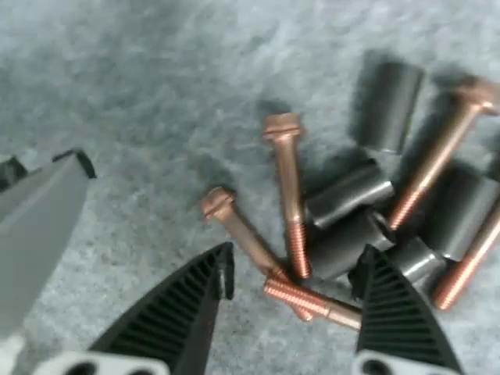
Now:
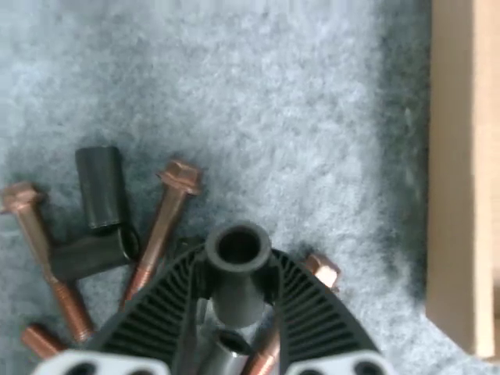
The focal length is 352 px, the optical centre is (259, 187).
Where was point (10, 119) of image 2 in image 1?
[283, 22]
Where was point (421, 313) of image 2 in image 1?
out of view
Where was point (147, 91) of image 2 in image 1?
[456, 1]
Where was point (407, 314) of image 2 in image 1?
out of view
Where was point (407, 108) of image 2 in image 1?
out of view
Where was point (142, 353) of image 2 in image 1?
on the gripper
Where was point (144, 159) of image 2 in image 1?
[440, 81]
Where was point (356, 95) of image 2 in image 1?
out of view
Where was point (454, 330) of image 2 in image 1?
out of view
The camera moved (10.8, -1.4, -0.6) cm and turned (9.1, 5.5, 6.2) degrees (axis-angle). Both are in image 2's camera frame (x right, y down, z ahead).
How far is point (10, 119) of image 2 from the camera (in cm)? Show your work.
In image 1: (283, 22)
Lens distortion: small
With the camera's turn undone = (283, 22) rotated by (-9.1, -5.5, -6.2) degrees = (235, 86)
Shift in x = 235 − 10 = 225 px
Pixels from centre = 235 − 259 = -24 px
Depth = (focal length × move right − pixels from centre × move ahead) ÷ shift = (352 × 10.8 − (-24) × (-0.6)) ÷ 225 = (3801.6 − 14.4) ÷ 225 = 3787.2 ÷ 225 = 16.8 cm
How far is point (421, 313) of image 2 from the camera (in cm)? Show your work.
In image 1: out of view, so can't triangulate
Estimated depth ≈ 14.8 cm
